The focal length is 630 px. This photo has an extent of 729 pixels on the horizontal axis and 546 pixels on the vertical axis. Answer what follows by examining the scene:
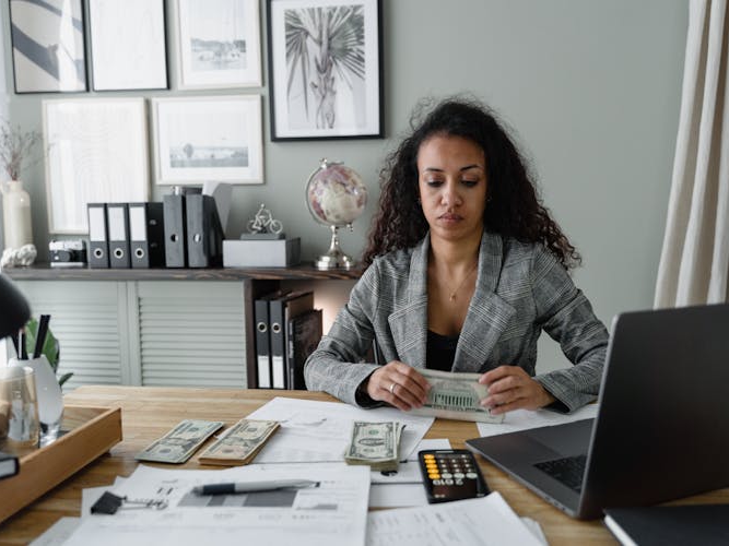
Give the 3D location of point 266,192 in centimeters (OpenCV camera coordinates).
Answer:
(-43, -35, 278)

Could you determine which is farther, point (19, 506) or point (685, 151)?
point (685, 151)

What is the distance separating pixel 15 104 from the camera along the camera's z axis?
287 centimetres

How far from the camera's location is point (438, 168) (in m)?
1.60

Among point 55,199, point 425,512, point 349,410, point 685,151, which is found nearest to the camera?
point 425,512

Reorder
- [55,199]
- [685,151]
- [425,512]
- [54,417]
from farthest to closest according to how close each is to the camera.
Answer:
[55,199], [685,151], [54,417], [425,512]

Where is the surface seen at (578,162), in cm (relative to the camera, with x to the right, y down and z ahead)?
(88, -45, 259)

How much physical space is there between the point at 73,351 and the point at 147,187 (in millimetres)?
769

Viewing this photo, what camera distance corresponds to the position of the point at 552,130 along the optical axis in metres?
2.59

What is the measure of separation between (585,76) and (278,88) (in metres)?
1.27

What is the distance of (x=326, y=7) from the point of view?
2.63m

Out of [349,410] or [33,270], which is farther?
[33,270]

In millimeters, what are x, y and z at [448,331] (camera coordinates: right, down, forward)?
(214, 148, 1609)

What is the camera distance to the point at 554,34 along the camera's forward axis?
254 centimetres

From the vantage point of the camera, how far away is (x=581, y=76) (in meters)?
2.55

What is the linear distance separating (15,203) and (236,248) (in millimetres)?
1051

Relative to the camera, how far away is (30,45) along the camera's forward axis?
9.23ft

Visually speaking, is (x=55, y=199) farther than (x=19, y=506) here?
Yes

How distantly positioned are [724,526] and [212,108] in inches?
98.4

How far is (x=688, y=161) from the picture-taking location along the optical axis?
7.84 feet

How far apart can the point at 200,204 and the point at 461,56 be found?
122 centimetres

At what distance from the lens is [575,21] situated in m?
2.52

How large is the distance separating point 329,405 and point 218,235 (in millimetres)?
1497
